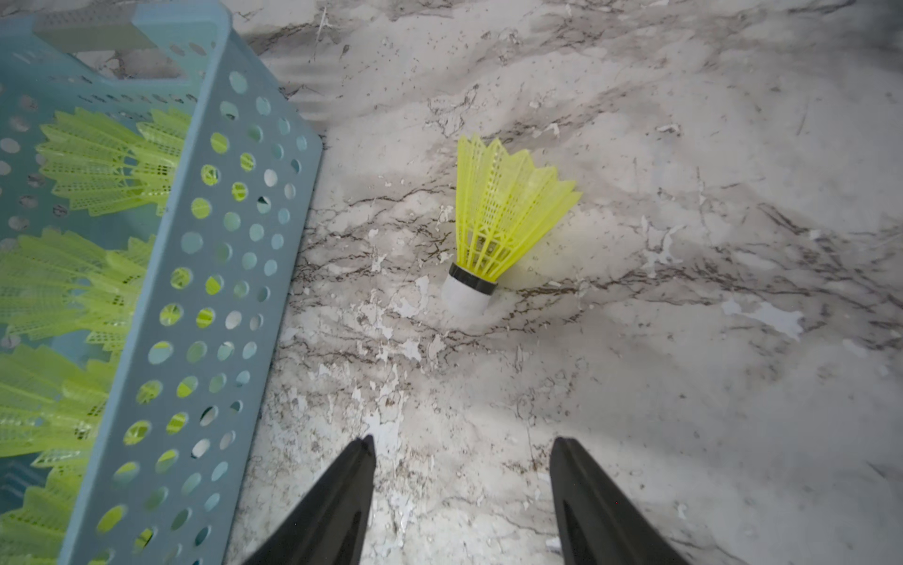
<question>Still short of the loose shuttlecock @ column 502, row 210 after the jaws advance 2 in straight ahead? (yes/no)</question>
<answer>yes</answer>
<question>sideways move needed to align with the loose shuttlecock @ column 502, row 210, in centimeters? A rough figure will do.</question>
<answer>2 right</answer>
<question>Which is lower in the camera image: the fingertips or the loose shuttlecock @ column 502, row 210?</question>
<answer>the fingertips</answer>
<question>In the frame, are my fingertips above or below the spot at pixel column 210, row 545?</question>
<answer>above</answer>
